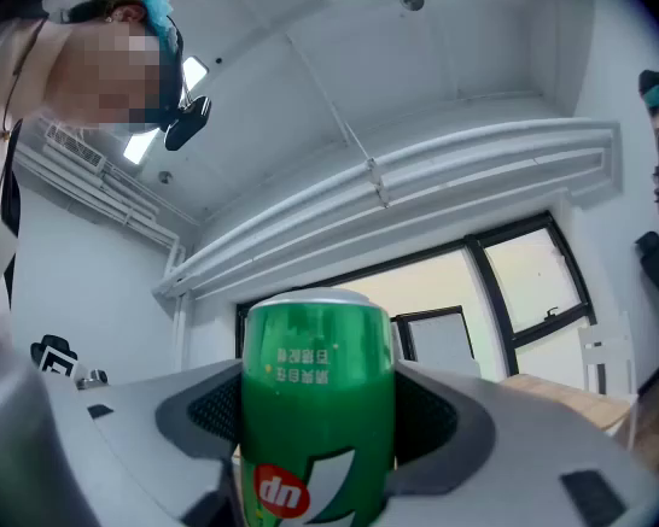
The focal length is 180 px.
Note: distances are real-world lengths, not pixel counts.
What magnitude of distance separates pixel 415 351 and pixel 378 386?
2.443ft

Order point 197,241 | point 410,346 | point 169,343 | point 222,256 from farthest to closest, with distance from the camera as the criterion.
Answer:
point 197,241 > point 169,343 > point 222,256 > point 410,346

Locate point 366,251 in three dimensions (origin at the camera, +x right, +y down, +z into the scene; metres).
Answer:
(0.286, -0.095, 1.403)

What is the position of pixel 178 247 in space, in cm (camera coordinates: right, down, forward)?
(-219.2, -25.8, 217.3)

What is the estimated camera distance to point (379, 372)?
62mm

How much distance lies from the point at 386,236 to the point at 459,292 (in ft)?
2.415

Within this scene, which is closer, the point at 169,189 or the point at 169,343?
the point at 169,343

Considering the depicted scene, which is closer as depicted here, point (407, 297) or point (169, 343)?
point (407, 297)

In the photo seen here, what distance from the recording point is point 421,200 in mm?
1283

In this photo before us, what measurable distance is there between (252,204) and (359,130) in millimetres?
1542

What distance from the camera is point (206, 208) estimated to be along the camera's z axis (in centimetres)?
253.2

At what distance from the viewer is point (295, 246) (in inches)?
64.28

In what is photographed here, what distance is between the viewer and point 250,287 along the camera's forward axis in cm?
182.7

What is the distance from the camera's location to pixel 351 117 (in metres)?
1.640

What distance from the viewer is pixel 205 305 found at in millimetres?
2101

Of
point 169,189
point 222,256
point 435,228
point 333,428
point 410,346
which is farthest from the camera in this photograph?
point 169,189

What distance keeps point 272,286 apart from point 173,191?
221.5cm

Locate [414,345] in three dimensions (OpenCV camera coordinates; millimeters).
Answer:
(349, 330, 663)

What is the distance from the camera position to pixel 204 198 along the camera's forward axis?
237.2cm

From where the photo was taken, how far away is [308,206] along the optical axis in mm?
1162

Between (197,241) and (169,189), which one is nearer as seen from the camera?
(169,189)

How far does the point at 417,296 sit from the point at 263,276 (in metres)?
1.460

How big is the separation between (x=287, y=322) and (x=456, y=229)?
1557 millimetres
